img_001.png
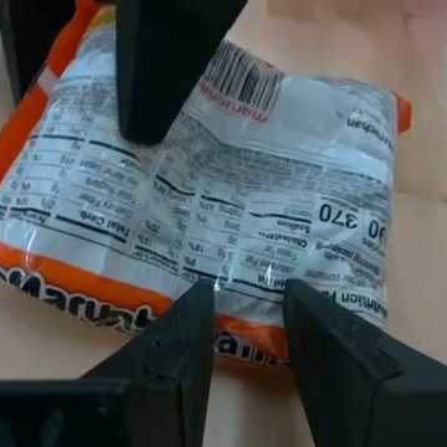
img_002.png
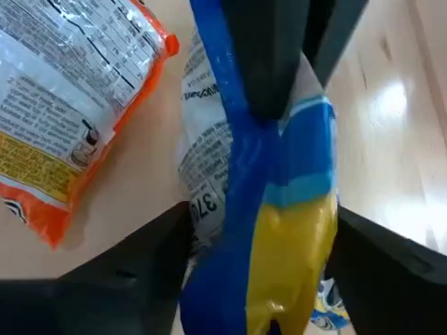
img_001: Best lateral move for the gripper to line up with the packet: left.
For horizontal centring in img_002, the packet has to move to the right.
